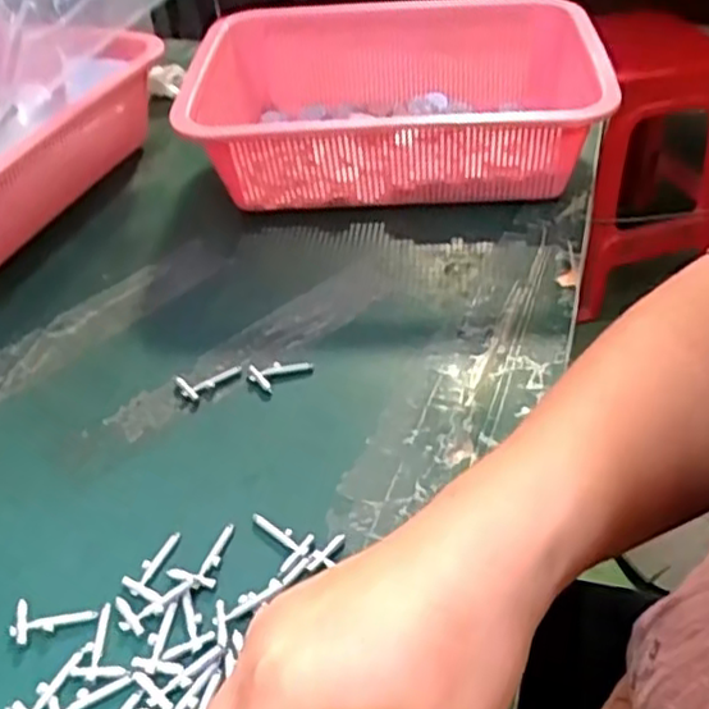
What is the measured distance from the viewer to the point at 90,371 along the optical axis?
1.614 feet

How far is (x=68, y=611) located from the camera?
1.202 ft

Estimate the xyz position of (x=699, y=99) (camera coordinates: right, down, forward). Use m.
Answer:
(0.650, -0.480, 1.518)

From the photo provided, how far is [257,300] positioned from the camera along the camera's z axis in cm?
52.2

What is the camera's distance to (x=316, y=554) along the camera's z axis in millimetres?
373

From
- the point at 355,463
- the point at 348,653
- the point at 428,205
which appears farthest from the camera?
the point at 428,205

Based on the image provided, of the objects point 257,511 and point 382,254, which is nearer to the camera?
point 257,511

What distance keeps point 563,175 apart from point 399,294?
0.150 m

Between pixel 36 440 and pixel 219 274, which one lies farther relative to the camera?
pixel 219 274

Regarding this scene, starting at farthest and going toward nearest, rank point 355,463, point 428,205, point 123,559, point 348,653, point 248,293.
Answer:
point 428,205 → point 248,293 → point 355,463 → point 123,559 → point 348,653

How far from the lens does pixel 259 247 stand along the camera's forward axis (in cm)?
57.1

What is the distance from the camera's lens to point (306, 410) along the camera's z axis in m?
0.450

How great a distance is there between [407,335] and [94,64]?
378mm

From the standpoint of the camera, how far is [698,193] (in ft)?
5.740

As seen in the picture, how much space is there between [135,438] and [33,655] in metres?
0.130

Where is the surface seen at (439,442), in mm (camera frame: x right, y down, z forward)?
(45, 46, 423)

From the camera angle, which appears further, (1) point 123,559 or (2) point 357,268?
(2) point 357,268

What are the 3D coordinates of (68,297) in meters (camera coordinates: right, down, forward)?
(-0.192, -0.038, 0.557)

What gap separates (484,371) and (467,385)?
0.051 ft

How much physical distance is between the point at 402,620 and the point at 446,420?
228 millimetres

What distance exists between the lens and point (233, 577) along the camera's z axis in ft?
1.208

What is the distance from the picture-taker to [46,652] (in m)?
0.350

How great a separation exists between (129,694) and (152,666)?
0.014m
